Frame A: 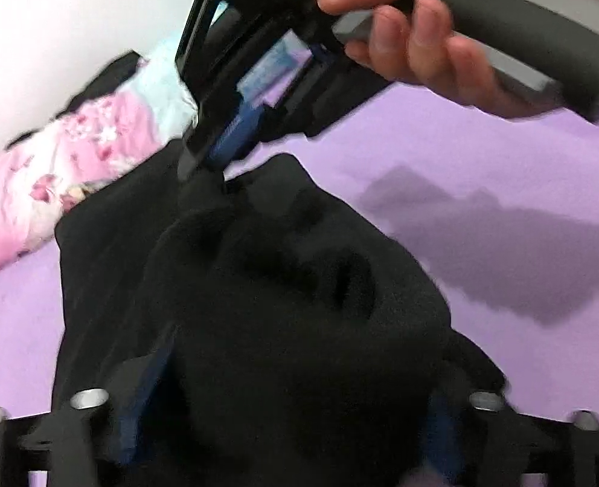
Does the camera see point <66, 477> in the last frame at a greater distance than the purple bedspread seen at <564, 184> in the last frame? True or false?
False.
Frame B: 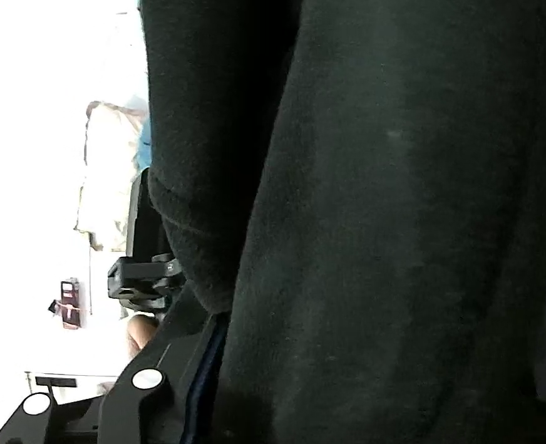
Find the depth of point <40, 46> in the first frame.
0.78 m.
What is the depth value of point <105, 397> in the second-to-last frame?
0.07 m.
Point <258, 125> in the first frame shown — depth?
0.15 m.
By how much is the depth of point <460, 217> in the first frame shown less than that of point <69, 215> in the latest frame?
1.36 m.
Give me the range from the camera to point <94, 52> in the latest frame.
1.68 m.
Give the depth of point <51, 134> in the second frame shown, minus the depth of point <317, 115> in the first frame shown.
1.47 m.
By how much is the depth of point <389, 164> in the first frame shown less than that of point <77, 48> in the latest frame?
1.25 m.
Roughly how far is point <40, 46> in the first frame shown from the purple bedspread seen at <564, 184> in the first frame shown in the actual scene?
1.22 m.
